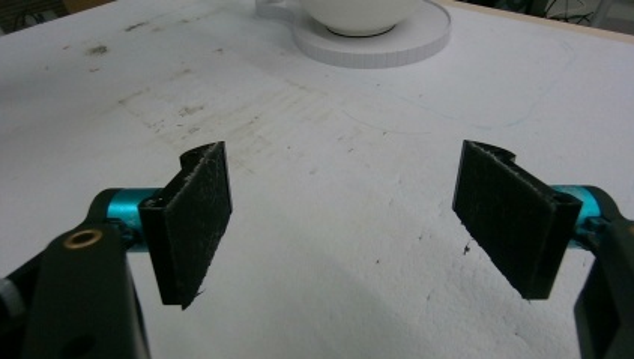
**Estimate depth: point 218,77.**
Close to 317 mm.

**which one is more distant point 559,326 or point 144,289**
I think point 144,289.

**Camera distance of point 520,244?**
About 81 mm from the camera.

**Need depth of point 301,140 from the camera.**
Approximately 240 mm.

